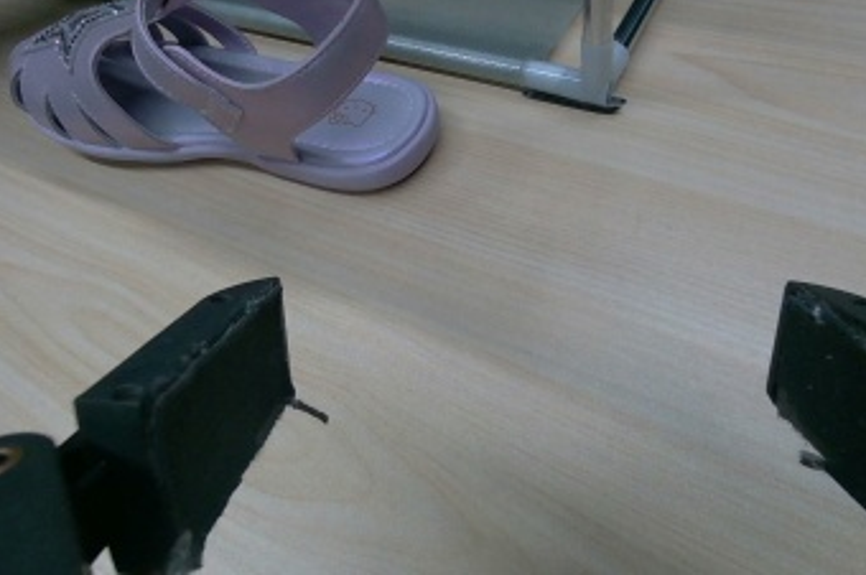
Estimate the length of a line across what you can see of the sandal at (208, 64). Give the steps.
Actual size ≈ 15.6 cm
Opposite edges: (26, 40), (428, 93)
Size in the image = sqrt((428 - 26)^2 + (93 - 40)^2) = 405 px
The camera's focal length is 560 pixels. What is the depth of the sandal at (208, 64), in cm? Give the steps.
Depth = focal length * actual size / size in the image = 560 * 15.6 / 405 = 21.6 cm
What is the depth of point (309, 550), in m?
0.135
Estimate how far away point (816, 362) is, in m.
0.083
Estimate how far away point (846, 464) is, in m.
0.079
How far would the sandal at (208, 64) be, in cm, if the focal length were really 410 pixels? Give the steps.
Depth = focal length * actual size / size in the image = 410 * 15.6 / 405 = 15.8 cm
